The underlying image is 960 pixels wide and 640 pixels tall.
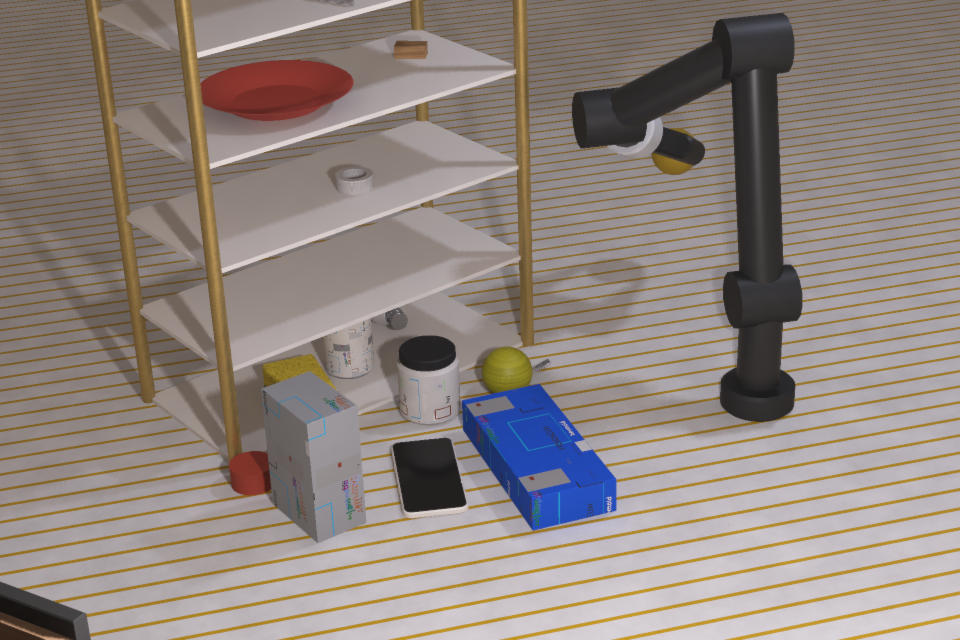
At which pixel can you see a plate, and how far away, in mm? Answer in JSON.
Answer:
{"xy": [275, 89], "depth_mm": 2160}

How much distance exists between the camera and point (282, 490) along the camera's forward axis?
2032 millimetres

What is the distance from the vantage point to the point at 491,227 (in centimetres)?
274.4

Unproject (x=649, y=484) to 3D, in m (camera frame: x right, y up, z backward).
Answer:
(0.204, -0.198, -2.080)

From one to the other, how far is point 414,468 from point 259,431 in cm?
22.5

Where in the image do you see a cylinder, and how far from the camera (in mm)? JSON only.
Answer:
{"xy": [250, 473], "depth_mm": 2078}

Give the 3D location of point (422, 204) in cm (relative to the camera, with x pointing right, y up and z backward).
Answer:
(-8.2, 16.6, -248.2)

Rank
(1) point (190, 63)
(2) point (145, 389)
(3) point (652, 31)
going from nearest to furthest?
(1) point (190, 63), (2) point (145, 389), (3) point (652, 31)

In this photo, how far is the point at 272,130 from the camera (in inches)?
80.63

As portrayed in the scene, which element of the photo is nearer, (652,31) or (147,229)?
(147,229)

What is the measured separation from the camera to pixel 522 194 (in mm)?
2287

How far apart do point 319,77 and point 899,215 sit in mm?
1041

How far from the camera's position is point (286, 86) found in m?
2.168

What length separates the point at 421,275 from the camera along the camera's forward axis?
228.9 cm

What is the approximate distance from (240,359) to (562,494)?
16.89 inches

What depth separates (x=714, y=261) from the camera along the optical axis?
2610mm

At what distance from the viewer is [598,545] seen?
1.973m

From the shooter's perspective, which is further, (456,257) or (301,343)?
(456,257)

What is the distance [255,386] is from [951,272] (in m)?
1.036
